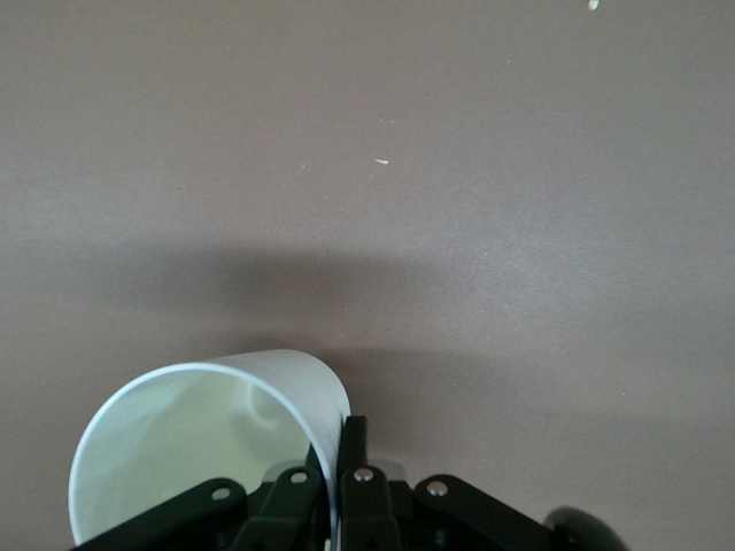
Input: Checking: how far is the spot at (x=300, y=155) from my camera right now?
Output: 221 millimeters
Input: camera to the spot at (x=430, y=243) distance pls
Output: 218 millimeters
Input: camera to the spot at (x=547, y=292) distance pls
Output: 215 millimeters
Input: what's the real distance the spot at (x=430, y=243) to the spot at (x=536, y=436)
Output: 108 millimeters
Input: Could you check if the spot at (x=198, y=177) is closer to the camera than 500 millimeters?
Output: yes
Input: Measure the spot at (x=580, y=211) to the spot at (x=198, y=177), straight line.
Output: 190 millimeters
